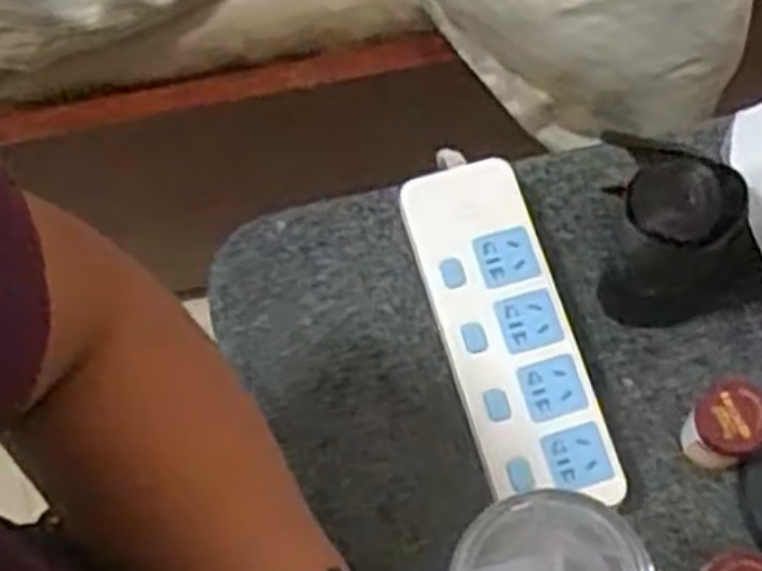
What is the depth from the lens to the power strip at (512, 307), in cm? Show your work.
Opposite edges: (446, 149), (558, 488)
Real size across the line of sight: about 20.6 cm
Size in pixels = sqrt((558 - 446)^2 + (488 - 149)^2) = 357 px
Focal length: about 1060 px
Depth = focal length * real size / size in pixels = 1060 * 20.6 / 357 = 61.2 cm
